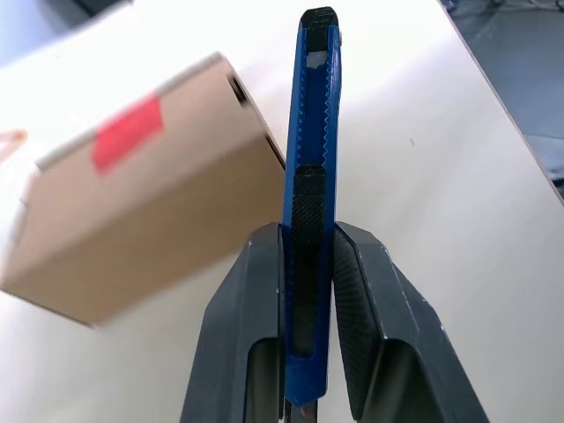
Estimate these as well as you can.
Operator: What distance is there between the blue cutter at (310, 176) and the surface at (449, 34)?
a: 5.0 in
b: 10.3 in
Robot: b
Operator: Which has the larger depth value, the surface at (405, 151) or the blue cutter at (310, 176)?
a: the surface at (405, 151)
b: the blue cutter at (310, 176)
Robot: a
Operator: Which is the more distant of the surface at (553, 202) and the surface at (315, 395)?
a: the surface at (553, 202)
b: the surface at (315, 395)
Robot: a
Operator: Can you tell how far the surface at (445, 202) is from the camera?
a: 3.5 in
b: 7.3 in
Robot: b
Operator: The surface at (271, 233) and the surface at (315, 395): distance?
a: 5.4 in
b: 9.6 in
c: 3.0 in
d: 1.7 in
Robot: d
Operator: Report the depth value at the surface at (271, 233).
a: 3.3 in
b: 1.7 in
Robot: a
